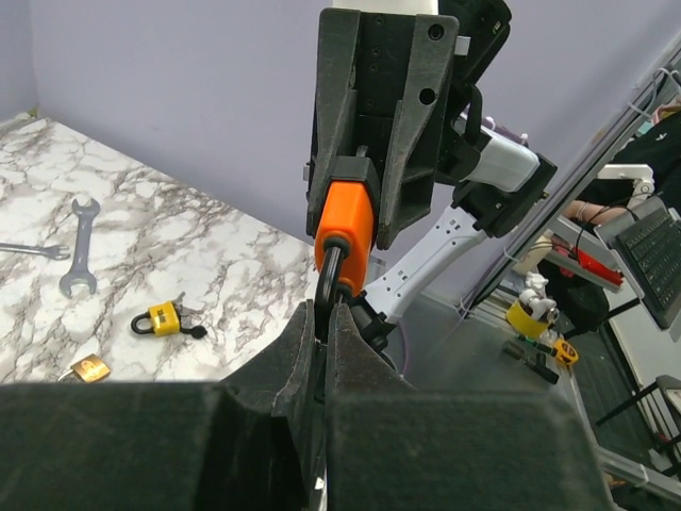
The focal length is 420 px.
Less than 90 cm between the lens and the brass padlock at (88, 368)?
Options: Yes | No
Yes
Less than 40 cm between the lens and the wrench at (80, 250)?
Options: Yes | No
No
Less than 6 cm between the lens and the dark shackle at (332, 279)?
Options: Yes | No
No
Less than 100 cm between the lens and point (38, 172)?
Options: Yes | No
Yes
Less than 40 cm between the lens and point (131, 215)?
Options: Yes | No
No
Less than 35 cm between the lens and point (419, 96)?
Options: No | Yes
Yes
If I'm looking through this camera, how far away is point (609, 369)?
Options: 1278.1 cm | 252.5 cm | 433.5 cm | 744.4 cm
252.5 cm
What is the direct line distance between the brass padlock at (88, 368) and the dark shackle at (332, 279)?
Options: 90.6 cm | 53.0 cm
53.0 cm
